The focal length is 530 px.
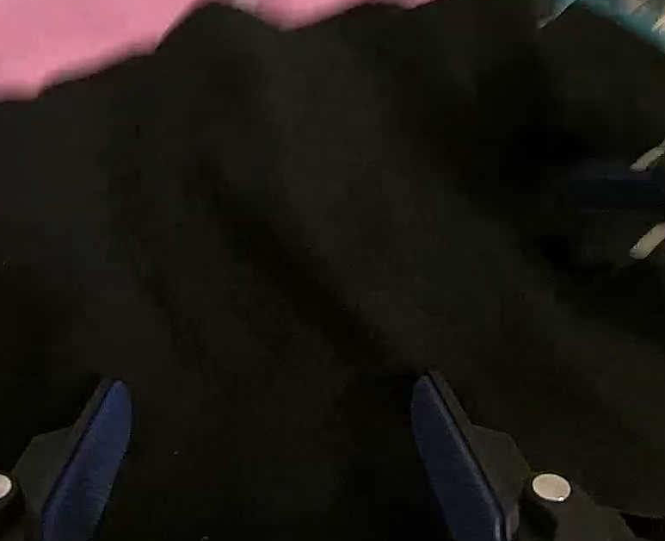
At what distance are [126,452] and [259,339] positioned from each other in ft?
0.134

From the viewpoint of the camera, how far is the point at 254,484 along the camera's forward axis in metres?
0.105

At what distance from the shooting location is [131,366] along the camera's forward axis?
11.5 cm

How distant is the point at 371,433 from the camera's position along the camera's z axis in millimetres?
114

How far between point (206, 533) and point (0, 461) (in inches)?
2.00

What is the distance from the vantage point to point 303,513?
0.334ft

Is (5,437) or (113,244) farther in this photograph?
(113,244)

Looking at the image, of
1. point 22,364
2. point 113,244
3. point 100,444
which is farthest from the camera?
point 113,244

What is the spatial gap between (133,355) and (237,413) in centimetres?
2.8

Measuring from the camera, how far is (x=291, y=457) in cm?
10.9

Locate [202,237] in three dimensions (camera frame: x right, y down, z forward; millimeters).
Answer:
(-34, -9, 136)

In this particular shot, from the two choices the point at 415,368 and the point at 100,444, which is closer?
the point at 100,444

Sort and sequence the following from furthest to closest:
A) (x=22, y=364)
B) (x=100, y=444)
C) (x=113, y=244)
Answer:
(x=113, y=244), (x=22, y=364), (x=100, y=444)

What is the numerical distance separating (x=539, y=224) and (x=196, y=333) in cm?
10.6

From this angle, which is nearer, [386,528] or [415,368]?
[386,528]

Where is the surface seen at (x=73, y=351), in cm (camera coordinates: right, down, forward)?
(-6.1, 2.0, 11.4)

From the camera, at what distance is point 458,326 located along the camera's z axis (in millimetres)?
132

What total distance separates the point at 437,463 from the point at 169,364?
64 mm

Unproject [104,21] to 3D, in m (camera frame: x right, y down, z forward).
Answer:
(-0.135, -0.152, 0.273)

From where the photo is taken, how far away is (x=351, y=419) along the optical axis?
0.116 m

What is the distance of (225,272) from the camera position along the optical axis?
13.2 cm

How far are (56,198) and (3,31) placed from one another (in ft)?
0.603

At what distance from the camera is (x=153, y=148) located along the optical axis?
14.8cm
